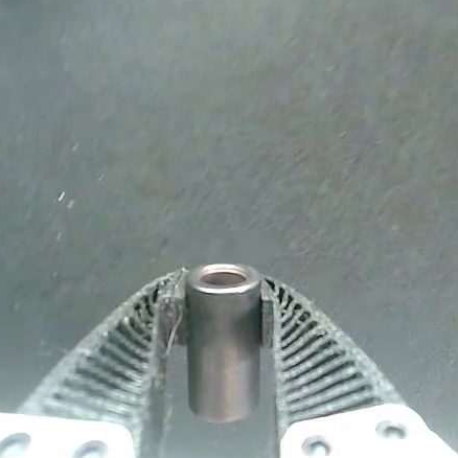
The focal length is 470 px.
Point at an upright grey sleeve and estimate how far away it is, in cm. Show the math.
Position in the image: (222, 350)
Opposite edges: (222, 264), (222, 422)
Apparent span = 422 - 264 = 158 px
Actual span ≈ 4.1 cm
Distance = focal length · actual span / apparent span = 470 · 4.1 / 158 = 12.2 cm
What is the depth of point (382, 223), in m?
0.23
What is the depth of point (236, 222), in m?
0.20
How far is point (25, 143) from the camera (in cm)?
17.5
